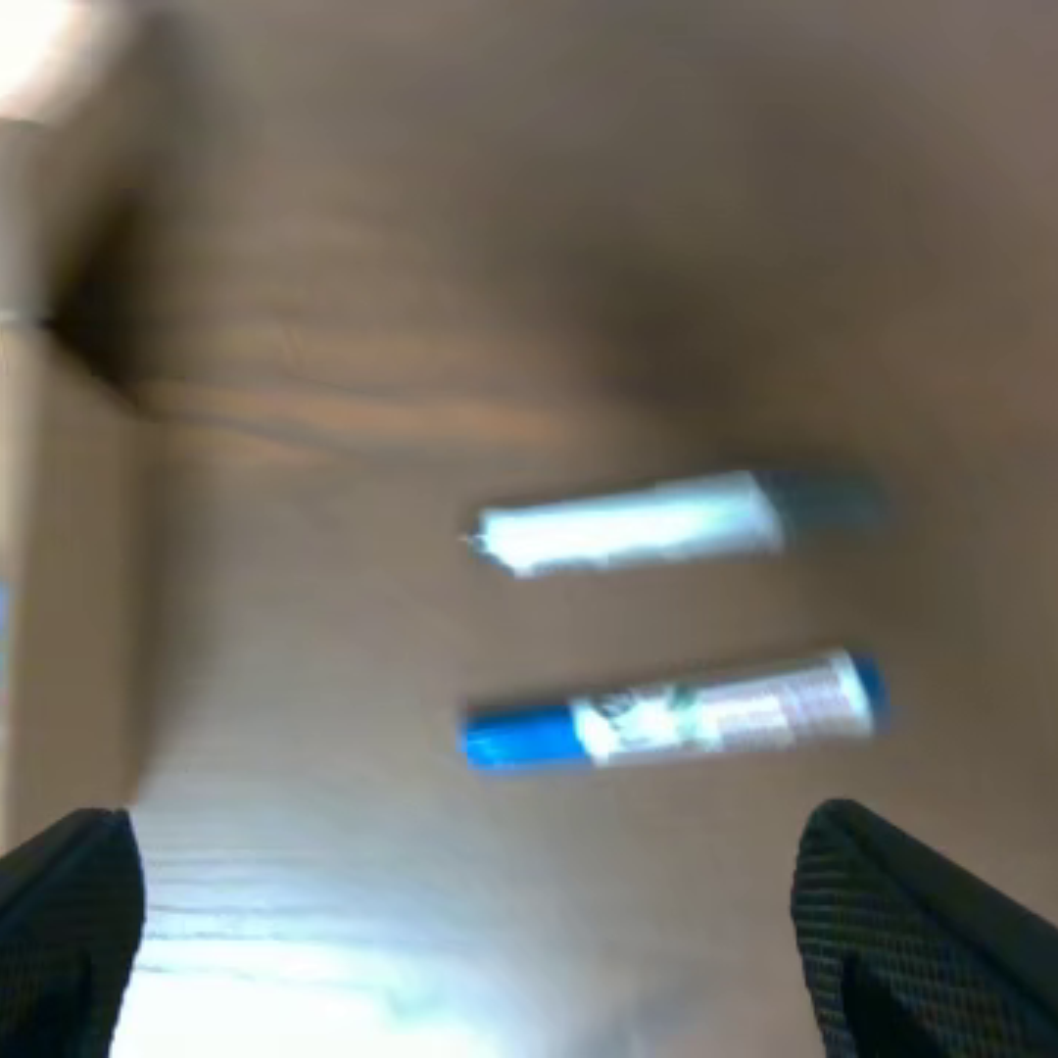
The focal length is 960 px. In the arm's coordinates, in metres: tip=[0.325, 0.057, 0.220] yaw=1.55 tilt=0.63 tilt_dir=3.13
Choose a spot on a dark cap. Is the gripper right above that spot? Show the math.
Dark cap: pixel (824, 501)
Going straight down, the gripper lands at: (465, 766)
Error right in the picture ≈ 0.124 m
Error up in the picture ≈ 0.092 m
Picture right, in the arm's axes = (cos(yaw), sin(yaw)) = (cos(1.55), sin(1.55)) = (0.021, 1.000)
Picture up, in the arm's axes = (-sin(yaw), cos(yaw)) = (-1.000, 0.021)
Move = error right × picture right + error up × picture up = 0.124 × (0.021, 1.000) + 0.092 × (-1.000, 0.021) = (-0.089, 0.126) m
New position = tip + move = (0.325, 0.057) + (-0.089, 0.126) = (0.236, 0.183) m
Length of the move = √((-0.089)² + 0.126²) = 0.154 m
Lined up (within 0.02 m)? 0.154 ≥ 0.02, so no
